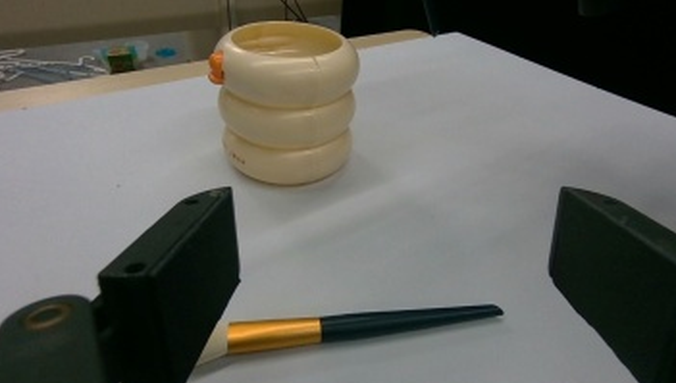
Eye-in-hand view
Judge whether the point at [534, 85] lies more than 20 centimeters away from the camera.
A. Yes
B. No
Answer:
A. Yes
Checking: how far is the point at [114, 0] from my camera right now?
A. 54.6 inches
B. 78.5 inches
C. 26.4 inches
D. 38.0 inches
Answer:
A. 54.6 inches
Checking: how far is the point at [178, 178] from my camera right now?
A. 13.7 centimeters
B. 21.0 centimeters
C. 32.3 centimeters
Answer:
C. 32.3 centimeters
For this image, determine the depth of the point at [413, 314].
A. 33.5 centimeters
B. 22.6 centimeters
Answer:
B. 22.6 centimeters
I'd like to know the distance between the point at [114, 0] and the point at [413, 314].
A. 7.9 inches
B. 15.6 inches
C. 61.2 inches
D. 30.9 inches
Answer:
C. 61.2 inches
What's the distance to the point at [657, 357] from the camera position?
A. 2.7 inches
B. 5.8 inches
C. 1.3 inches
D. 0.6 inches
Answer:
A. 2.7 inches
